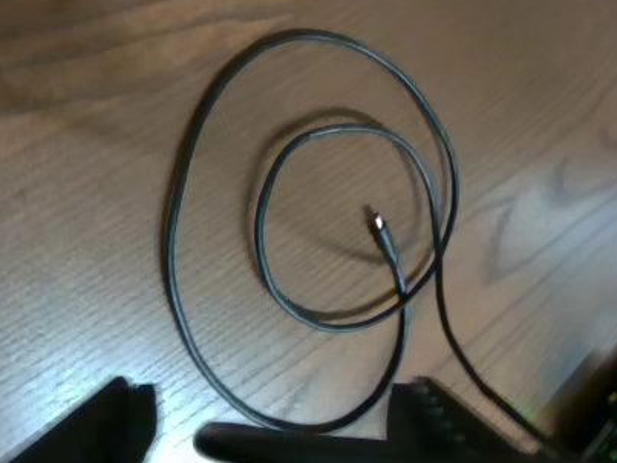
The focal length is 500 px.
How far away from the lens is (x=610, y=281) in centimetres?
45.1

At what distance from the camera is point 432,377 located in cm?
34.0

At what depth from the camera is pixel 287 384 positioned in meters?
0.277

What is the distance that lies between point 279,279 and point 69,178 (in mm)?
118

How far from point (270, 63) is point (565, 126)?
0.866 ft

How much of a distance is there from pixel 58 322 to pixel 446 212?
0.243 meters

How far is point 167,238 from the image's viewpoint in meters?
0.234

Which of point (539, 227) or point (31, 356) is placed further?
point (539, 227)

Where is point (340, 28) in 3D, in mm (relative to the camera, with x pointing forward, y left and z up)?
(283, -18, 115)

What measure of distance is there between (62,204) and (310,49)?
0.502 feet

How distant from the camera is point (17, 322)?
0.202 m

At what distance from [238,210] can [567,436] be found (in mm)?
355

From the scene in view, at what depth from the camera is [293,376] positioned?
0.280 metres

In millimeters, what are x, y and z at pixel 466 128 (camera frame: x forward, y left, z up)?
(343, -105, 70)

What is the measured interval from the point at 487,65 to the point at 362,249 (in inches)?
6.40

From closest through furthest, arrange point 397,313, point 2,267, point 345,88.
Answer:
point 2,267
point 345,88
point 397,313

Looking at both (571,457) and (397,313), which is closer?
(397,313)

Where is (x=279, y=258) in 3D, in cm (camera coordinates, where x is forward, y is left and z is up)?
(27.0, 1.6, -1.5)

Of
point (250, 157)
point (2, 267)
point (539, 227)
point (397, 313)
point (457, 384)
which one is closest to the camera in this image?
point (2, 267)

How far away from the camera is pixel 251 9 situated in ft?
0.829

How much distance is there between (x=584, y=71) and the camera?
0.412 m

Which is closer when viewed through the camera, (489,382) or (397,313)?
(397,313)

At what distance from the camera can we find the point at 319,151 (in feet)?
0.918
